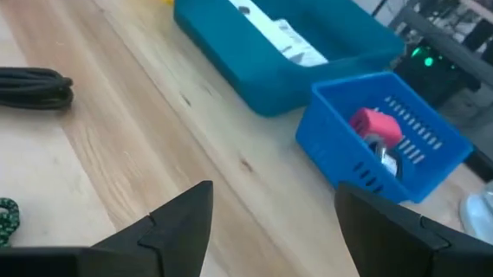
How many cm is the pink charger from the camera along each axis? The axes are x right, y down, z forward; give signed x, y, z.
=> 12.3, -1.6, 27.3
